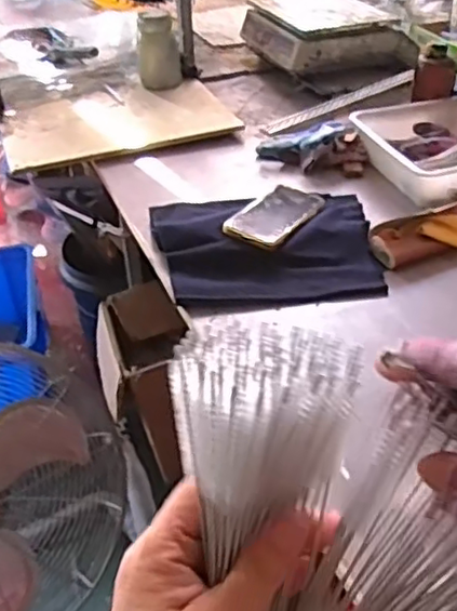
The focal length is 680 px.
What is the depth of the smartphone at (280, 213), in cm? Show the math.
Edge pixels: (222, 230), (324, 200)
True size parallel to the image plane ≈ 14.6 cm
Size in the image = sqrt((324 - 222)^2 + (230 - 200)^2) = 106 px
Distance from the camera = focal length * true size / size in the image = 680 * 14.6 / 106 = 93.7 cm
